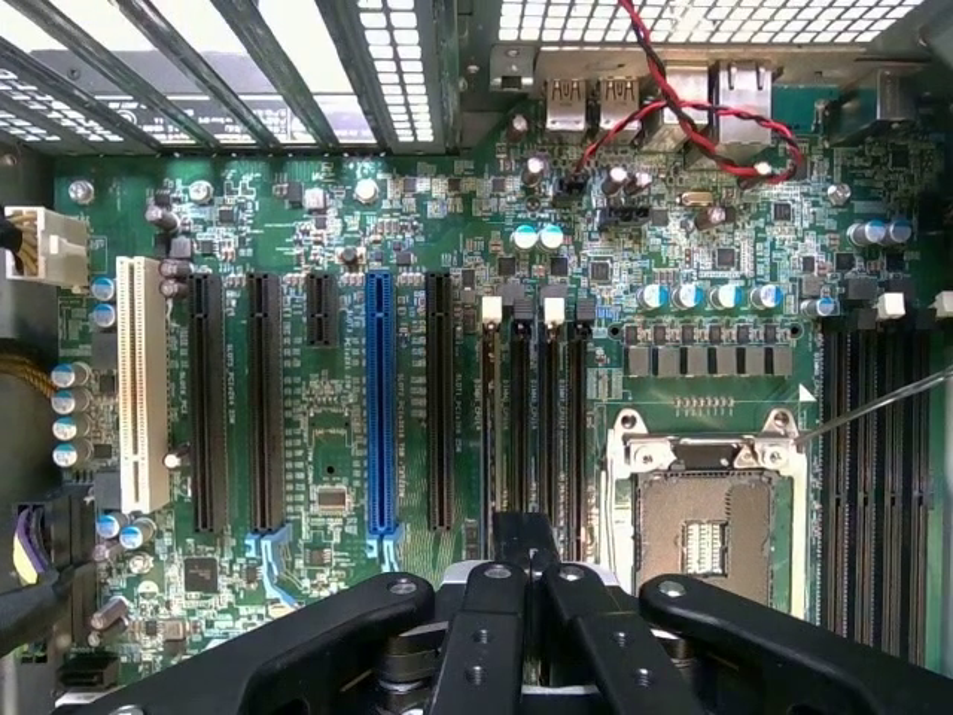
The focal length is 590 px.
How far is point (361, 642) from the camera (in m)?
0.093
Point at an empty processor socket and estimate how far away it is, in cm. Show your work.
Pixel: (703, 522)
Endpoints: (637, 532), (769, 537)
Apparent size = sqrt((769 - 637)^2 + (537 - 532)^2) = 132 px
Physical size: about 4.9 cm
Distance = focal length * physical size / apparent size = 590 * 4.9 / 132 = 21.9 cm
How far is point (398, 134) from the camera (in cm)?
18.8
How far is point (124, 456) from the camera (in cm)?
19.3
